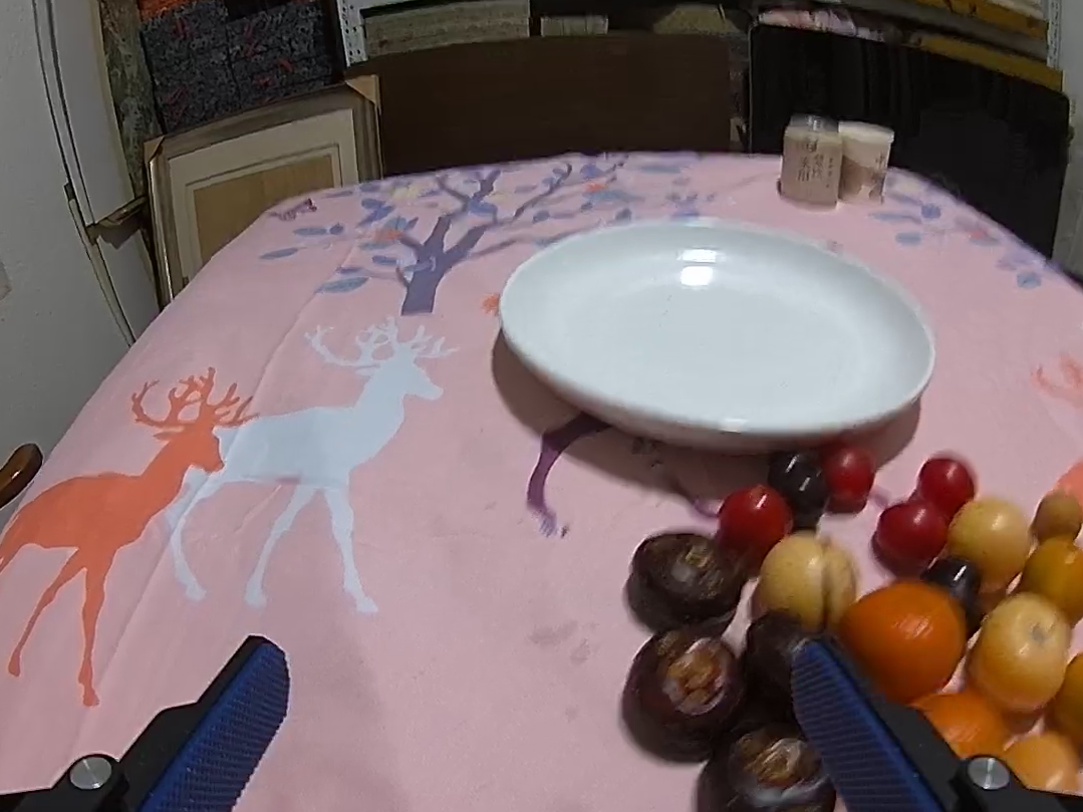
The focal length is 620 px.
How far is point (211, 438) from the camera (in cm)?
32.3
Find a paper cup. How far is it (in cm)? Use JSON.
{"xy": [868, 143], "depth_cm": 52.6}
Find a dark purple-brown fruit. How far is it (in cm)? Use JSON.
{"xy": [685, 578], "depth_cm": 21.4}
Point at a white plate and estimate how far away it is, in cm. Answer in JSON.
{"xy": [707, 333], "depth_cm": 36.4}
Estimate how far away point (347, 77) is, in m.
1.210
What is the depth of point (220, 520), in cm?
27.2
